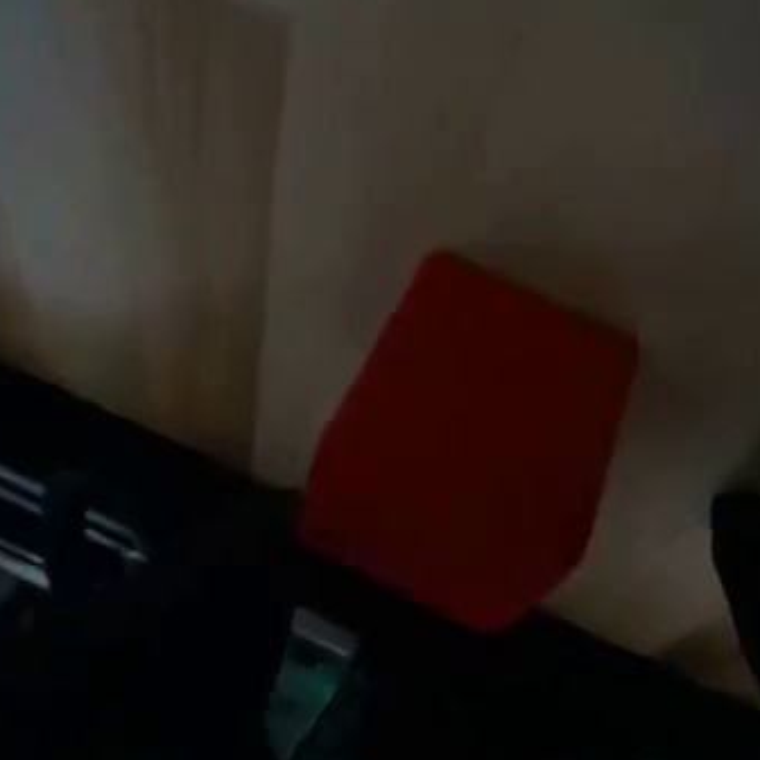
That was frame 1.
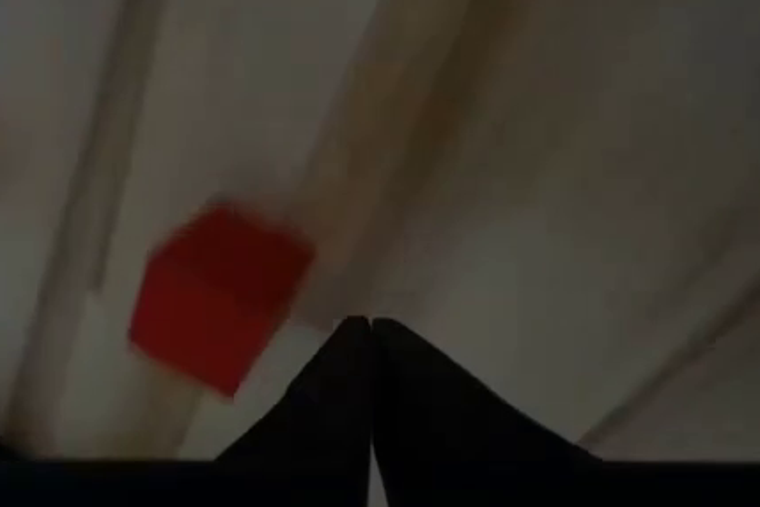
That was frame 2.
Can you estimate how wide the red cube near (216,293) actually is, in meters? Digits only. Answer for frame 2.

0.032

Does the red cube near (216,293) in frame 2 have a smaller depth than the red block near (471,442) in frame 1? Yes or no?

no

